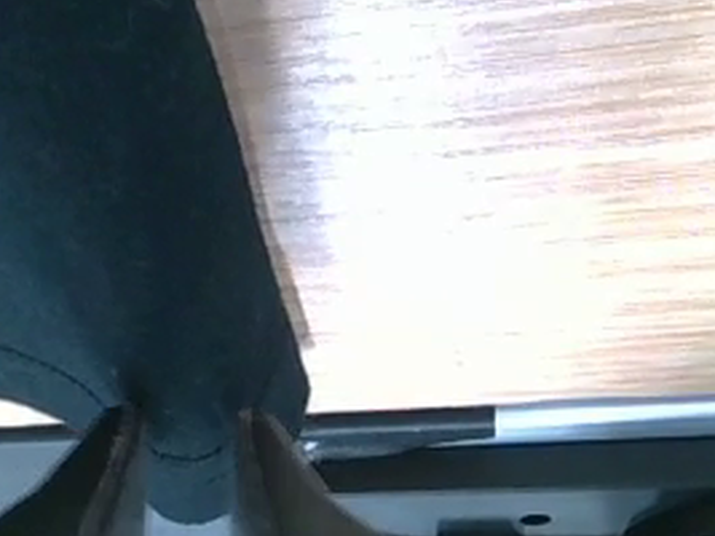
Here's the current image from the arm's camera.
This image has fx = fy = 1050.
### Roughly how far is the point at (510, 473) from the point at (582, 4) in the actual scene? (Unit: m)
The real-world distance between the point at (510, 473) and the point at (582, 4) is approximately 0.12 m.

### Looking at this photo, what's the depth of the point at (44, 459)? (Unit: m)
The z-distance from the camera to the point at (44, 459) is 0.22 m.

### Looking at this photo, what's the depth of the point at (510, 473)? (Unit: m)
In this image, the depth of the point at (510, 473) is roughly 0.21 m.

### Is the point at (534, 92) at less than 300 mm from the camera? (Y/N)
Y.

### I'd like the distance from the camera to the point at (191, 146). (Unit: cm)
The z-distance from the camera to the point at (191, 146) is 13 cm.

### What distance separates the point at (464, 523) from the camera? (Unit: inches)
The camera sees the point at (464, 523) at a depth of 9 in.

